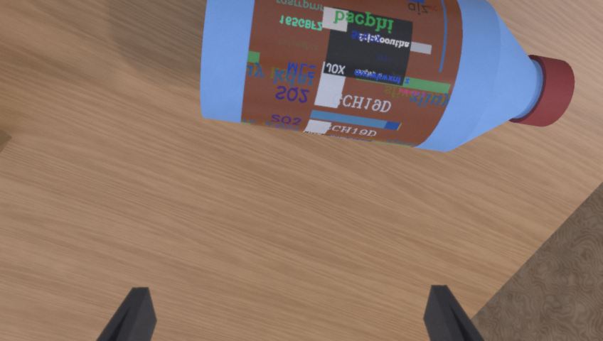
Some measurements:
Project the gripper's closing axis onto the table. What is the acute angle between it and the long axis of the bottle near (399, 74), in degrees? 10°.
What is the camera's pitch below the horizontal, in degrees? 61°.
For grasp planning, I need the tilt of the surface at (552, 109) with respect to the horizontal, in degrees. 12°.
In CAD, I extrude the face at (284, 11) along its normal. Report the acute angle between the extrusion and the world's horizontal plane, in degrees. 57°.
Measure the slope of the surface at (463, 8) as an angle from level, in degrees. 63°.
